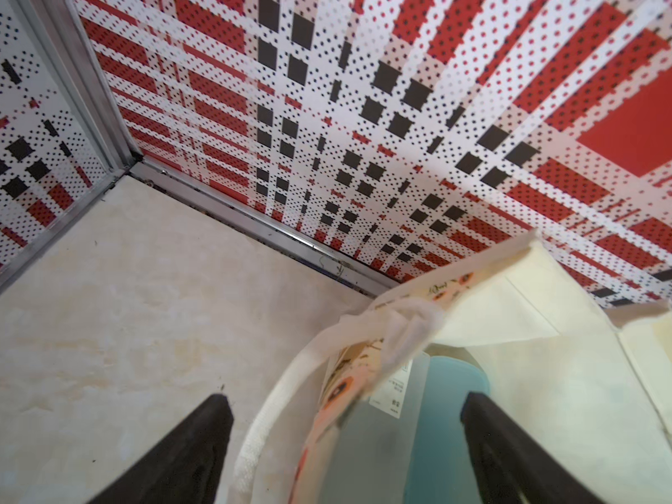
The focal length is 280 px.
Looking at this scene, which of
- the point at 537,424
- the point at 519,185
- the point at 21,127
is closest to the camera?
the point at 537,424

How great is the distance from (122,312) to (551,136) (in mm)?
490

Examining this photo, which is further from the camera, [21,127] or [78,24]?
[21,127]

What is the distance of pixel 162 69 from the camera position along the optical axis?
1.060 feet

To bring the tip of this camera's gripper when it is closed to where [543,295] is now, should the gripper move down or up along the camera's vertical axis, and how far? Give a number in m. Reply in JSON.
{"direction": "up", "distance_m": 0.025}

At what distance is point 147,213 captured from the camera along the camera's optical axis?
1.356 ft

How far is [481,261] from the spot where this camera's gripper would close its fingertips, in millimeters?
117

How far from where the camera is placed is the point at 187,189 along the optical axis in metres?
0.464

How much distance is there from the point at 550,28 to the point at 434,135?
0.354 ft

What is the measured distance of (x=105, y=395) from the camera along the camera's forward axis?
0.319m

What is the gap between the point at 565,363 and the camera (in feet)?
0.733

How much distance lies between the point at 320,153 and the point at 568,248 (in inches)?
12.40

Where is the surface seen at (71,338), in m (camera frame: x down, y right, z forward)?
(0.092, -0.300, 0.332)

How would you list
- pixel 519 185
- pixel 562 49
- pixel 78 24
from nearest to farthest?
pixel 562 49 < pixel 519 185 < pixel 78 24

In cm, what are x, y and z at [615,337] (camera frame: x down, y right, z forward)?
(5.6, 19.6, 19.2)

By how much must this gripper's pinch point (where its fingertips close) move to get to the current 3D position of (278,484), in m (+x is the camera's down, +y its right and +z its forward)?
(0.198, -0.068, 0.230)

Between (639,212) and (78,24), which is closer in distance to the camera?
(639,212)

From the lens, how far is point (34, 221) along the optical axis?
394mm

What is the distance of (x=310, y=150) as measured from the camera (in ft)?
1.142

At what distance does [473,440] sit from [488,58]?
0.781 ft

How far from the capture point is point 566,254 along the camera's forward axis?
335mm

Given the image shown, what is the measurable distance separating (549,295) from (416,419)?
173 mm

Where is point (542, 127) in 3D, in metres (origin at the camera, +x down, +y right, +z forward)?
(-0.099, 0.175, 0.234)

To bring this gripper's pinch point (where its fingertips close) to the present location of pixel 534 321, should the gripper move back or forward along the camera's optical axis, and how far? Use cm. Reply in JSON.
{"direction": "forward", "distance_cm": 9.2}

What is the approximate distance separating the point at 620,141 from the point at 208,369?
0.464 metres

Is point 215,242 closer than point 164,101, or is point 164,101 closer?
point 164,101

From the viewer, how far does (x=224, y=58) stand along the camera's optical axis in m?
0.287
